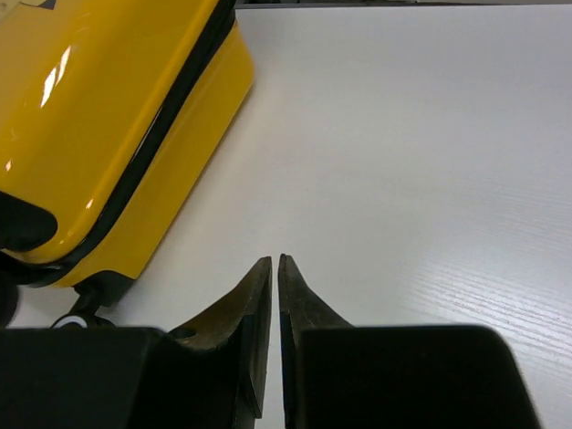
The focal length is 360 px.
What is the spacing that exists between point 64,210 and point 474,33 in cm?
48.3

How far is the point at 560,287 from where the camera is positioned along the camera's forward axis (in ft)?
0.95

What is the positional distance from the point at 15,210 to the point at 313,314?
287 mm

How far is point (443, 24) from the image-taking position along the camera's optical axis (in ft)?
1.48

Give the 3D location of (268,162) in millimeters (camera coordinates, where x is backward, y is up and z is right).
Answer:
(-444, 63, -21)

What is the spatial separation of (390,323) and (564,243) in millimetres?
162

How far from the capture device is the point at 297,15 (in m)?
0.56

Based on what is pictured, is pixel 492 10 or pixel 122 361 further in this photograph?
pixel 492 10

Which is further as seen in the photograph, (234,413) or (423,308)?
(423,308)

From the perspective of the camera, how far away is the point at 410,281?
1.078ft

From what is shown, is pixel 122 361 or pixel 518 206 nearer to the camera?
pixel 122 361

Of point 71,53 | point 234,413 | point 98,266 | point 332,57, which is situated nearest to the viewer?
point 234,413

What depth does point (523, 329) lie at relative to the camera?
284 mm

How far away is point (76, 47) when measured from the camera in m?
0.28

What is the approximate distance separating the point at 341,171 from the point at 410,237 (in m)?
0.11

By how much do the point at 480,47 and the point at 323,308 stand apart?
1.472 ft

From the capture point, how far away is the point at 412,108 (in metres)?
0.41

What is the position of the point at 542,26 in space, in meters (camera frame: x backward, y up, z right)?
(-0.403, 0.213, 0.290)

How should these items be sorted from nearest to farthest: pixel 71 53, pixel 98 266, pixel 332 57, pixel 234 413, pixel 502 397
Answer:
1. pixel 502 397
2. pixel 234 413
3. pixel 71 53
4. pixel 98 266
5. pixel 332 57

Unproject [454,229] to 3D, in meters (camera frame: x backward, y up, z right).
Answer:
(-0.336, -0.014, 0.159)

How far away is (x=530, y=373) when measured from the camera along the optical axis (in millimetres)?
270

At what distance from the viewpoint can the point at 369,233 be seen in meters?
0.36

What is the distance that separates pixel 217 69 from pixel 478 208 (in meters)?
0.32
